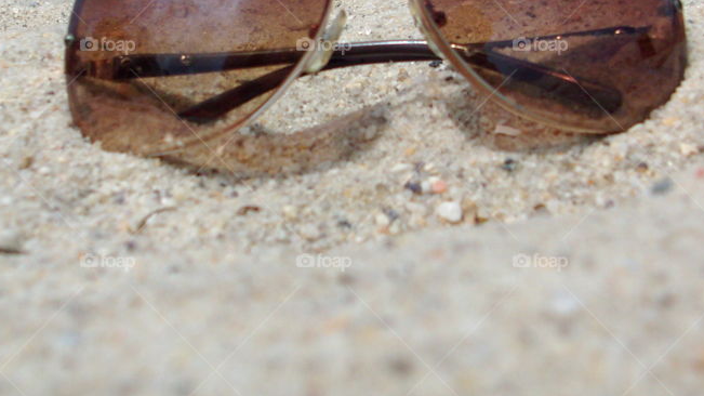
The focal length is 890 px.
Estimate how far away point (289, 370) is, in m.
0.117
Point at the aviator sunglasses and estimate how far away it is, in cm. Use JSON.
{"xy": [281, 25], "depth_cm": 19.8}
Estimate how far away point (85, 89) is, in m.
0.193
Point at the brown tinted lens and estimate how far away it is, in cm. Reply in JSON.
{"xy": [553, 11], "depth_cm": 20.3}
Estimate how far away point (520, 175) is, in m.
0.182
